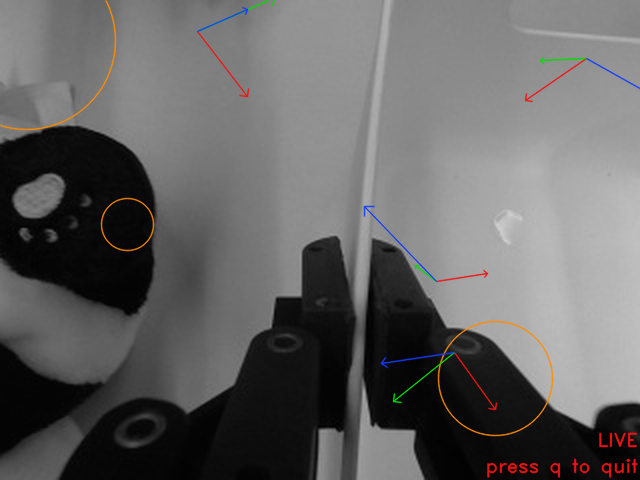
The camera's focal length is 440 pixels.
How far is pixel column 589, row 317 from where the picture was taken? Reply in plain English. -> The depth of pixel column 589, row 317 is 20.9 cm.
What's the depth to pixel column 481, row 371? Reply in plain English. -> The depth of pixel column 481, row 371 is 6.4 cm.
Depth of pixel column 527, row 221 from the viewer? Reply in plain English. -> Seen from the camera, pixel column 527, row 221 lies at a depth of 22.0 cm.
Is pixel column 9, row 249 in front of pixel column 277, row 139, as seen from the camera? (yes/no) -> yes
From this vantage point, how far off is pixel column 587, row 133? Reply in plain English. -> From the viewpoint of this photo, pixel column 587, row 133 is 21.3 cm away.
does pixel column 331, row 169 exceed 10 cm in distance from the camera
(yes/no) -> yes
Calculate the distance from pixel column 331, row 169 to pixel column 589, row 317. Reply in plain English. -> In the real scene, pixel column 331, row 169 and pixel column 589, row 317 are separated by 14.5 cm, point to point.
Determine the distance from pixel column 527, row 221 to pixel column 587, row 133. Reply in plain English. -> Pixel column 527, row 221 and pixel column 587, row 133 are 5.0 cm apart.
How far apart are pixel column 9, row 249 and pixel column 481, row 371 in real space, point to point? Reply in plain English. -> Measured point to point, pixel column 9, row 249 and pixel column 481, row 371 are 11.8 cm apart.
